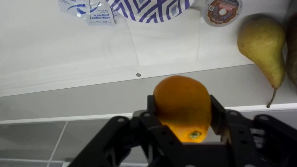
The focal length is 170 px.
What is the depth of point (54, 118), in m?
0.53
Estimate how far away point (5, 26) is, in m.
0.36
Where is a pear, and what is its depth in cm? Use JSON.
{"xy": [262, 39], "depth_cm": 25.0}
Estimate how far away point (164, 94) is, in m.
0.15
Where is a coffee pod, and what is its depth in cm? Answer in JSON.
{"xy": [222, 11], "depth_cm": 22.8}
